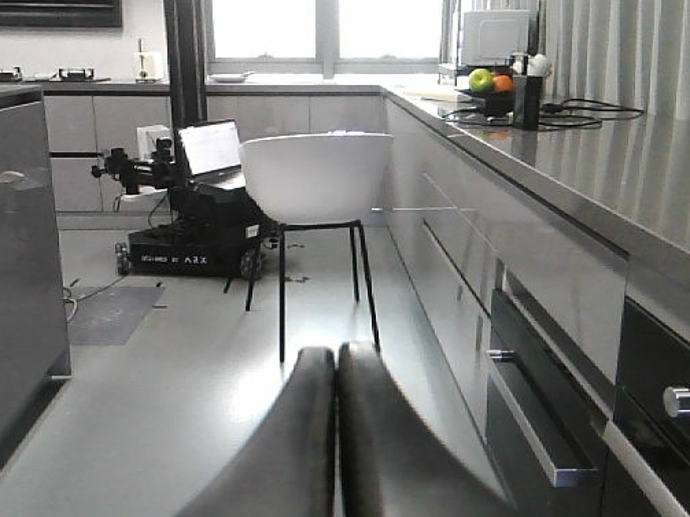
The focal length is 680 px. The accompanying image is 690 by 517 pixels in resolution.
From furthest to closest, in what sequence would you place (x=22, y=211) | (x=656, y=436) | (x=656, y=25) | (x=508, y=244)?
(x=656, y=25) → (x=22, y=211) → (x=508, y=244) → (x=656, y=436)

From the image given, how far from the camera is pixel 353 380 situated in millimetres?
102

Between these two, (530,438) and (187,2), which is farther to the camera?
(187,2)

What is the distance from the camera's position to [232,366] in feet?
7.355

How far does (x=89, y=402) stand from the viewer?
202.3cm

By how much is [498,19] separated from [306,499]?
10.511 ft

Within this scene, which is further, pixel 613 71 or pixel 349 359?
pixel 613 71

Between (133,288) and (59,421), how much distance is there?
3.588ft

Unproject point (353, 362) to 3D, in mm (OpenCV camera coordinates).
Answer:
(1, 17, 109)

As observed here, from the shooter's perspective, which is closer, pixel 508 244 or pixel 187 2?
pixel 508 244

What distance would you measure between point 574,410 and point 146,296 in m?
2.154

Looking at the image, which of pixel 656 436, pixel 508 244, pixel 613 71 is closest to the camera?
pixel 656 436

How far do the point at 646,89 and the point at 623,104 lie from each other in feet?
0.454

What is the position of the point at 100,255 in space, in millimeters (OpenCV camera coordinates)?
(-1243, -15, 3439)

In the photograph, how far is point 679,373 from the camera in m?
0.743

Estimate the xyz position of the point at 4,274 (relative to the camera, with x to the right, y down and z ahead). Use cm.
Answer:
(-85.8, 4.1, 171.0)

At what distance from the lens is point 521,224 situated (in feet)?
4.251

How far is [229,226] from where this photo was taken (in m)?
3.140

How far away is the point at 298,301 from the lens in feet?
9.267

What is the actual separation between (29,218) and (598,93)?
194.2cm

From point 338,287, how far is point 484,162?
1.524m

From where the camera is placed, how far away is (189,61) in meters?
3.023

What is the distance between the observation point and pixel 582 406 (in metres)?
1.032
